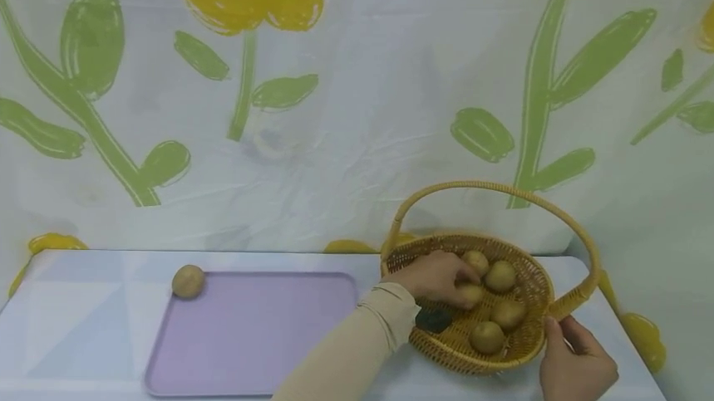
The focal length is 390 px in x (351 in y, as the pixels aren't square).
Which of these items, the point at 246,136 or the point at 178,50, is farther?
the point at 246,136

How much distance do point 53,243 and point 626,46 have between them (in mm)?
923

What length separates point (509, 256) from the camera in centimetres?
65.4

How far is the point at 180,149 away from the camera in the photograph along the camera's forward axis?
0.552 meters

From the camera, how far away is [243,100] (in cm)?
51.3

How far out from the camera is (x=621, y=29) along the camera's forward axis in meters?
0.494

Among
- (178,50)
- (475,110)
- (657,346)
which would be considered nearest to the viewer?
(178,50)

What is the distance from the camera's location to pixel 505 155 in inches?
23.46

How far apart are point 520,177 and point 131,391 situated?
652mm

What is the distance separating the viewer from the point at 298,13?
1.451 feet

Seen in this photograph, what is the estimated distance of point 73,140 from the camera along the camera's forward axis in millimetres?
524

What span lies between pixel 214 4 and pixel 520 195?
41.3cm

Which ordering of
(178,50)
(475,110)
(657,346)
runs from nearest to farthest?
1. (178,50)
2. (475,110)
3. (657,346)

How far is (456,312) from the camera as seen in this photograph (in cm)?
63.4

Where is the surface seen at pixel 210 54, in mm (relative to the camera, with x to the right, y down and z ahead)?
(-175, -193, 466)

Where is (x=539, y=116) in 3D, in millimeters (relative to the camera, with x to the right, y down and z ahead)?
(250, -128, 557)

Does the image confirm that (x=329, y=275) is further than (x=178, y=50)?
Yes

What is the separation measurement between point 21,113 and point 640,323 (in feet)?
3.135

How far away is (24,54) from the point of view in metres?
0.429

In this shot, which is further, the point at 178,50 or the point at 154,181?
the point at 154,181

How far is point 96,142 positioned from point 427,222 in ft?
1.720

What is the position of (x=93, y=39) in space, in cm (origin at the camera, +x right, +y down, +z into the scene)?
(-30.3, -20.6, 44.2)

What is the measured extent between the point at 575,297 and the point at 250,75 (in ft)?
1.679
